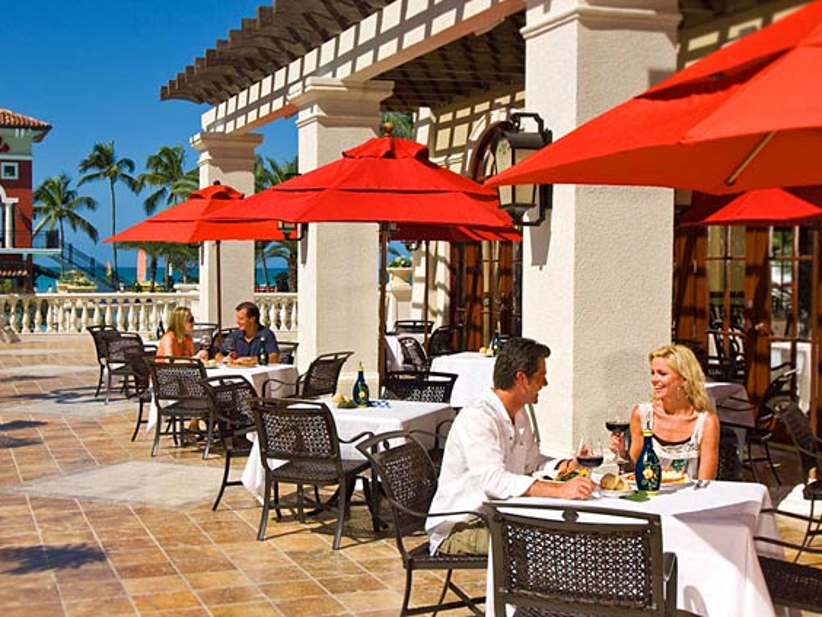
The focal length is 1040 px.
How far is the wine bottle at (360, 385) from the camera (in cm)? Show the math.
Endpoints: (361, 365), (361, 405)
Actual size ≈ 28.5 cm
Apparent size = 405 - 365 = 40 px
Depth = focal length × actual size / apparent size = 1040 × 28.5 / 40 = 741.0 cm
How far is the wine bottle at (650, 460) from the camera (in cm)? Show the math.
Endpoints: (648, 428), (648, 492)
Actual size ≈ 26.9 cm
Apparent size = 492 - 428 = 64 px
Depth = focal length × actual size / apparent size = 1040 × 26.9 / 64 = 437.1 cm
